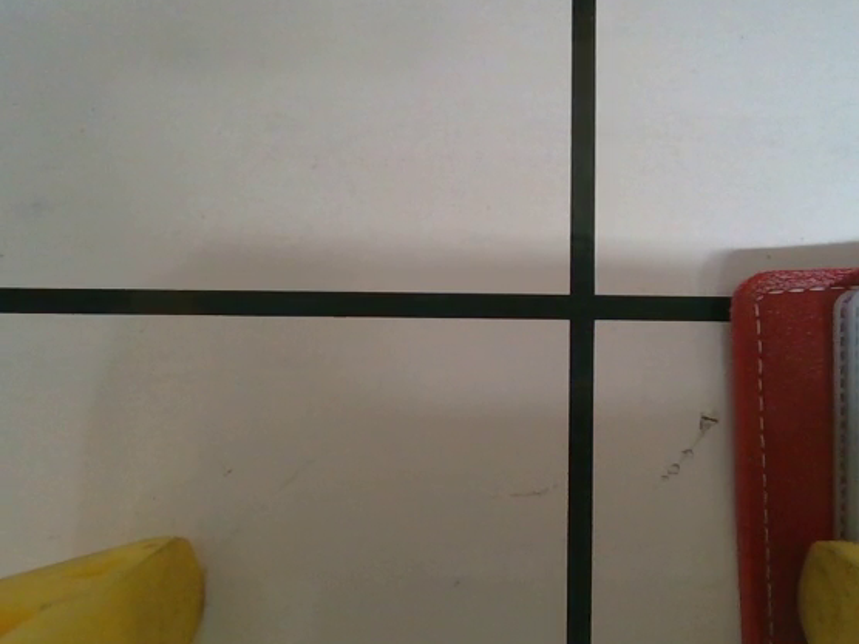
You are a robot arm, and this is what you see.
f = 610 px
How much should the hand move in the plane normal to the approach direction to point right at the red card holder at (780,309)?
right: 0.043m, then up: 0.036m
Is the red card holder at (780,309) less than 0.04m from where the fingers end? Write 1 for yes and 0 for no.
0
